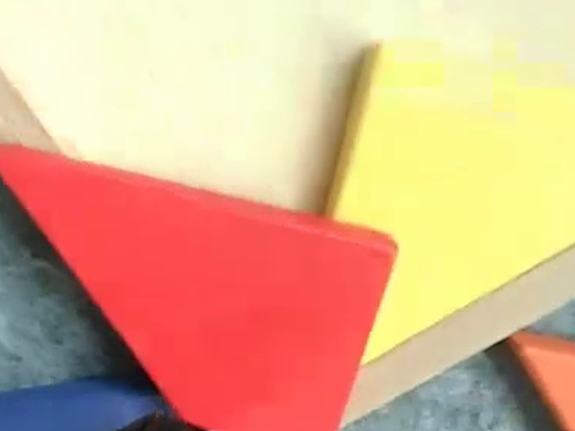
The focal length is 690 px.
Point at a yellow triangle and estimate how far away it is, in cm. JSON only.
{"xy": [490, 165], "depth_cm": 11.8}
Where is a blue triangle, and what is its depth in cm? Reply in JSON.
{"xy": [40, 425], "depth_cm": 13.6}
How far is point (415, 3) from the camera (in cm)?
11.7
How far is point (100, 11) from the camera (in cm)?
11.7
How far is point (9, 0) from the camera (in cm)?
11.6
